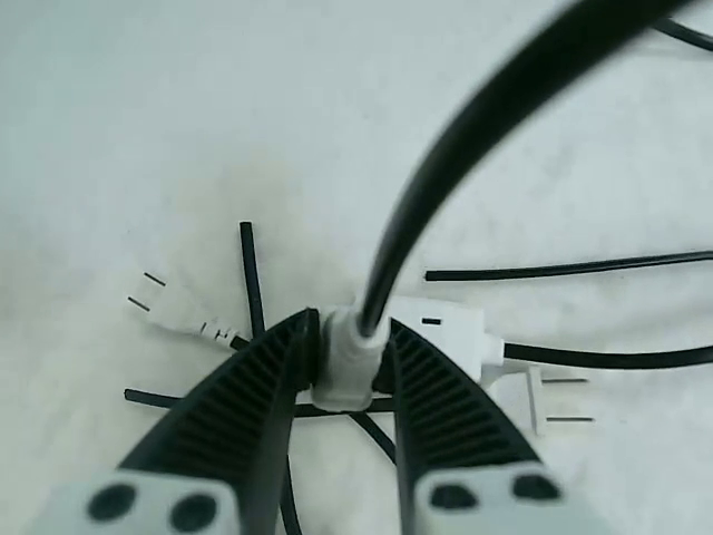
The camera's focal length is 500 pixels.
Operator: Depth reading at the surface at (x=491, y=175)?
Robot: 0.22 metres
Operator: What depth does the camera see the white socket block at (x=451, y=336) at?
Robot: 0.19 metres
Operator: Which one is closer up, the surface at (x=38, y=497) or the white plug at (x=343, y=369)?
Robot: the white plug at (x=343, y=369)
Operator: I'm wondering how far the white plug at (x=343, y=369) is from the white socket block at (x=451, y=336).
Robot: 0.08 metres
